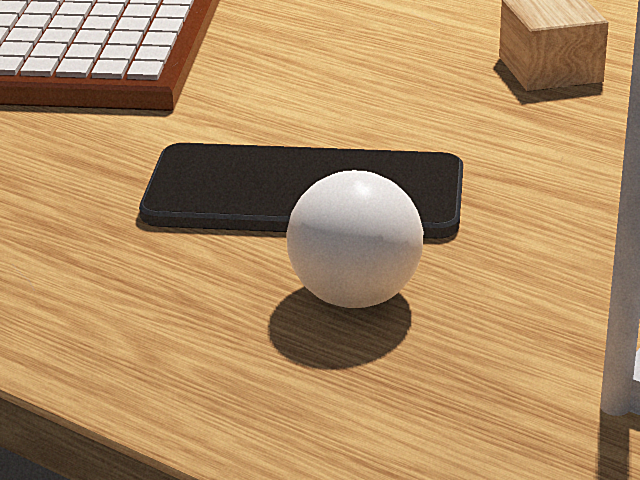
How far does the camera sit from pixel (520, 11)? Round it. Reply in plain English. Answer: Pixel (520, 11) sits 33 inches from the camera.
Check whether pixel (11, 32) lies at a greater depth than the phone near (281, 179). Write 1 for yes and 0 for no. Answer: 1
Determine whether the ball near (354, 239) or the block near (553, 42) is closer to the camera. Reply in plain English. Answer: Looking at the ball near (354, 239) and the block near (553, 42), what sits nearer the lens is the ball.
